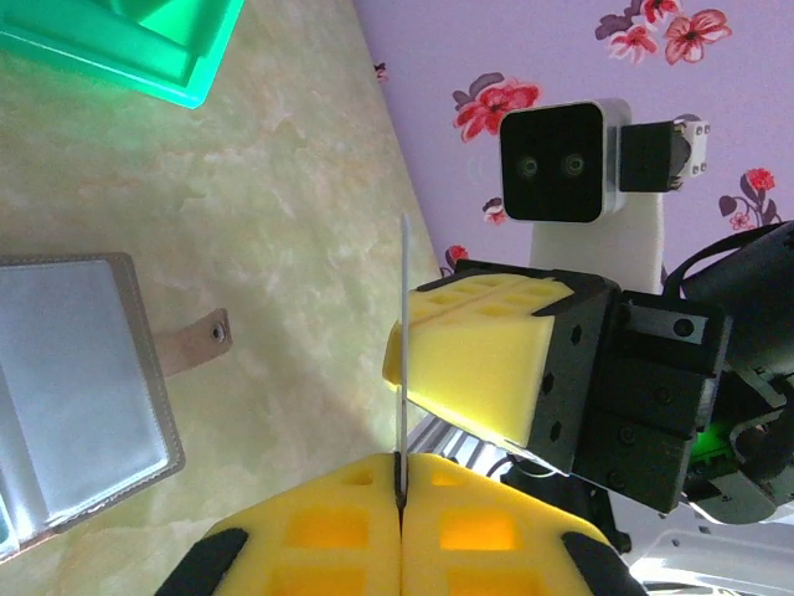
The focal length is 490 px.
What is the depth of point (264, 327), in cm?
31.2
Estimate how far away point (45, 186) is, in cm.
20.9
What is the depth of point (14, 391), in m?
0.168
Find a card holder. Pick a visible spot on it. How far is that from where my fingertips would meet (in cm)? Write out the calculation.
Where the fingertips would meet: pixel (402, 450), depth: about 9.5 cm
Card holder: pixel (89, 437), depth: about 18.8 cm
Forward = object depth - fingertip depth = 18.8 - 9.5 = 9.3 cm
Right of the fingertips: about -12.1 cm
Down from the fingertips: about 2.5 cm
Distance = sqrt(forward^2 + right^2 + down^2) = sqrt(9.3^2 + (-12.1)^2 + 2.5^2) = 15.5 cm
